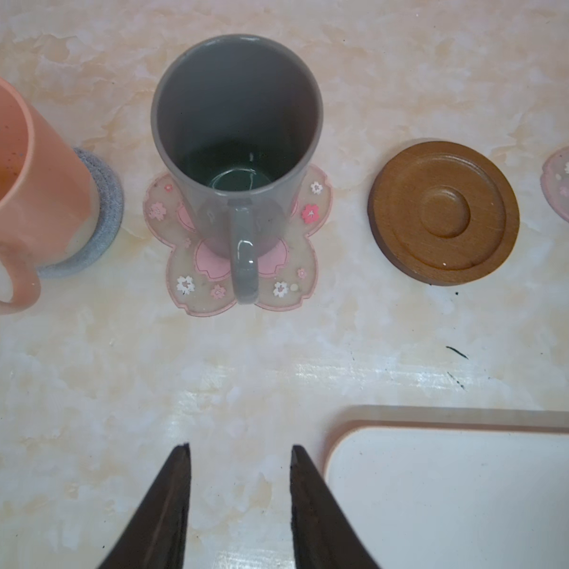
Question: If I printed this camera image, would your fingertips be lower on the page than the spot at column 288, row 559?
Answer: No.

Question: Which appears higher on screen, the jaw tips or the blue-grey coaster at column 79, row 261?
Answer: The blue-grey coaster at column 79, row 261.

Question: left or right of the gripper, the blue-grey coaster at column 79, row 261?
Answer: Left.

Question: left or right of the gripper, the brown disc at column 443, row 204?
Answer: Right.

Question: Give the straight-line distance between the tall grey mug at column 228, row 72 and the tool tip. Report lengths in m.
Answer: 0.170 metres.

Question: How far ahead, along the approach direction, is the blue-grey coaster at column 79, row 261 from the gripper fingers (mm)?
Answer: 168 millimetres.

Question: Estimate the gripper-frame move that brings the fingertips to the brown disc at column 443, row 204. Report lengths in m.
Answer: Right by 0.161 metres, then up by 0.024 metres, then forward by 0.187 metres.

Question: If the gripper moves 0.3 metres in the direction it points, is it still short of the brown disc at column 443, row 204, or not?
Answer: No.

